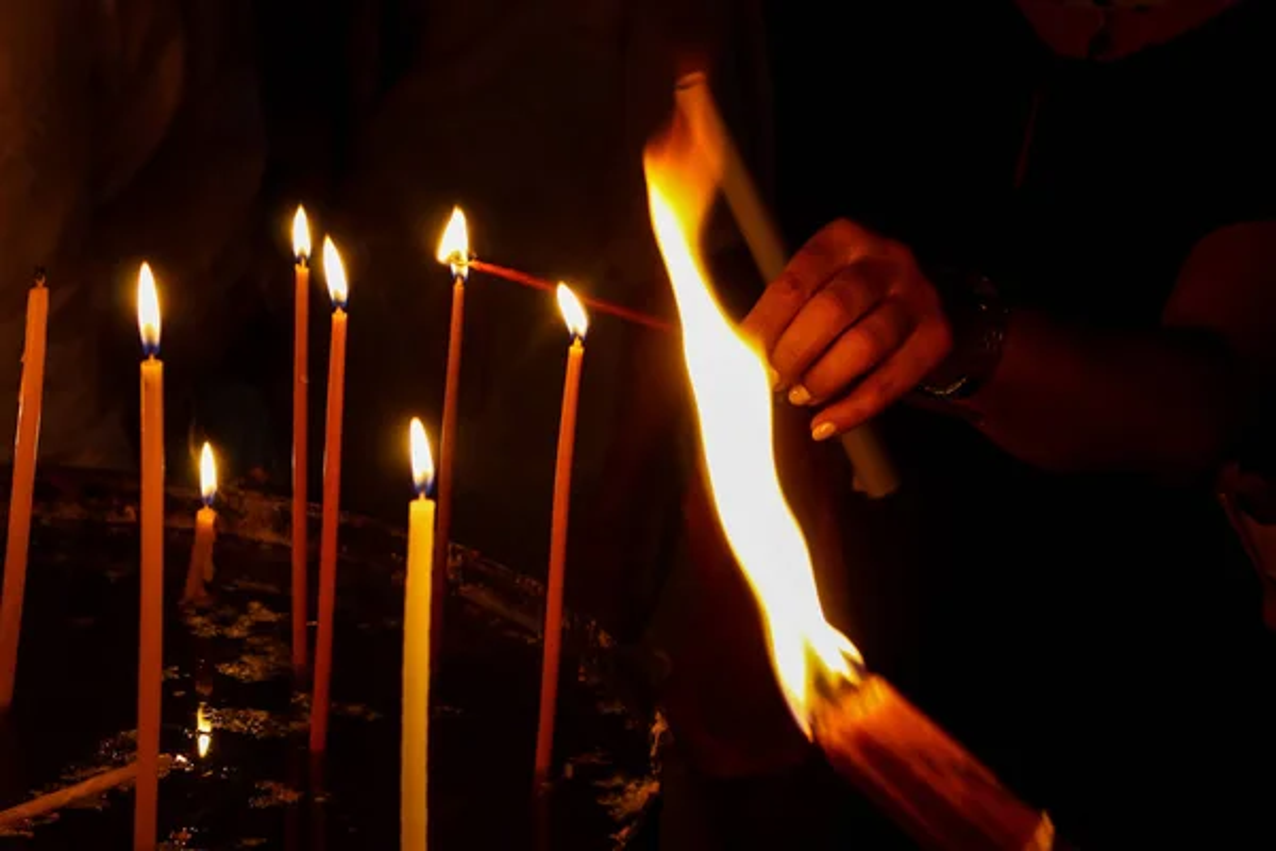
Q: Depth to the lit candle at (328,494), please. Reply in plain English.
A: The scene depth at the lit candle at (328,494) is 76.9 centimeters.
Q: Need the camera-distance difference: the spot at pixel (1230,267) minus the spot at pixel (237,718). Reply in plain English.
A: How much farther the spot at pixel (1230,267) is than the spot at pixel (237,718) from the camera: 22.8 centimeters.
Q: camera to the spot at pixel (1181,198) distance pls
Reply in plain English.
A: The distance from the camera to the spot at pixel (1181,198) is 110.3 centimeters.
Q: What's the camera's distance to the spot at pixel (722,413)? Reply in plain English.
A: From where the picture was taken, the spot at pixel (722,413) is about 66.7 centimeters away.
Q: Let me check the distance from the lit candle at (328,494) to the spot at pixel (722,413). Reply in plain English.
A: Between the lit candle at (328,494) and the spot at pixel (722,413), the distance is 18.7 centimeters.
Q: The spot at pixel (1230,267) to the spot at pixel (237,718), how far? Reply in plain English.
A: The real-world distance between the spot at pixel (1230,267) and the spot at pixel (237,718) is approximately 55.2 centimeters.
